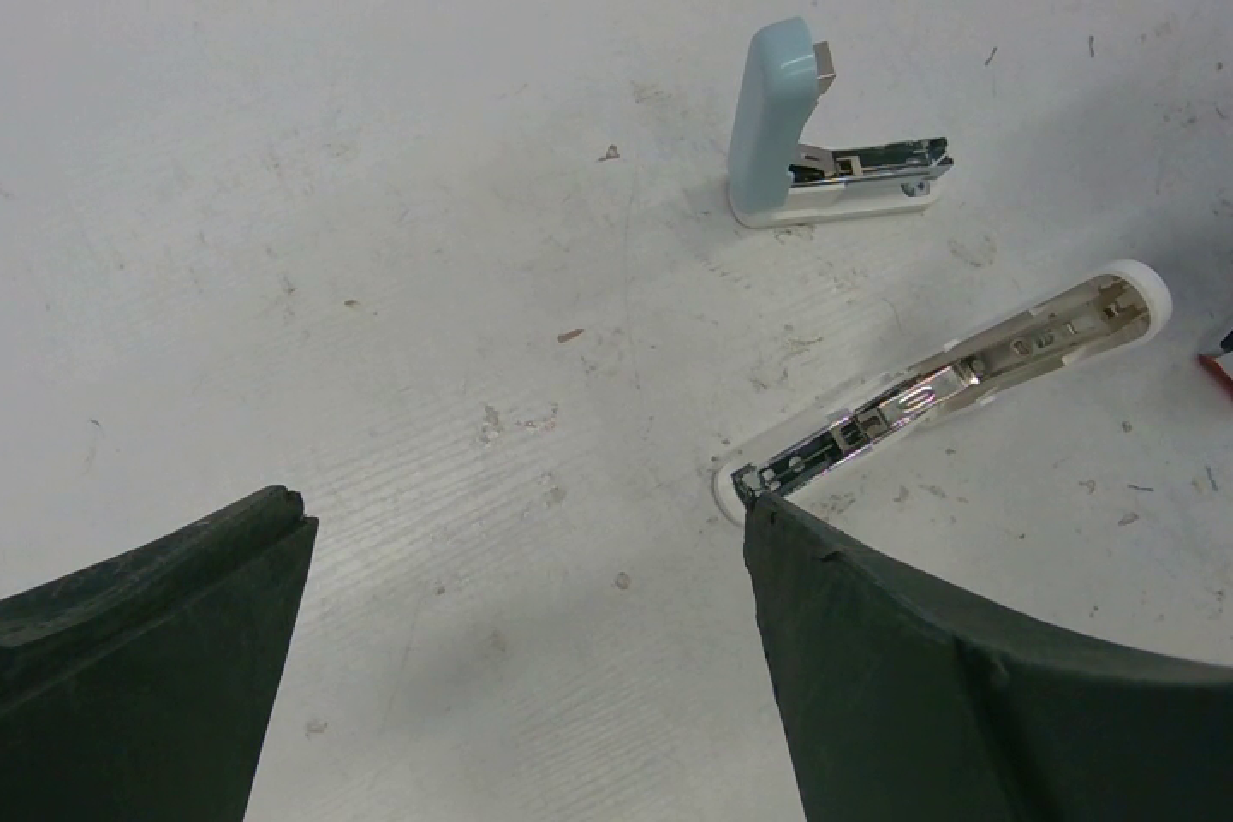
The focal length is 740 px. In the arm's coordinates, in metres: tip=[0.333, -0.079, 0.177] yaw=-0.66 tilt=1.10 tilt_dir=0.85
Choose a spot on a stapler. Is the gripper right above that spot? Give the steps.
Stapler: pixel (1108, 312)
Where the gripper would land: (490, 543)
Error right in the image ≈ 0.198 m
Error up in the image ≈ 0.073 m
Image right, in the arm's axes = (cos(yaw), sin(yaw)) = (cos(-0.66), sin(-0.66)) = (0.790, -0.613)
Image up, in the arm's axes = (-sin(yaw), cos(yaw)) = (0.613, 0.790)
Move = error right × image right + error up × image up = 0.198 × (0.790, -0.613) + 0.073 × (0.613, 0.790) = (0.201, -0.064) m
Goal = tip + move = (0.333, -0.079) + (0.201, -0.064) = (0.534, -0.143) m
Distance to move = √(0.201² + (-0.064)²) = 0.211 m
Lined up (within 0.02 m)? 0.211 ≥ 0.02, so no
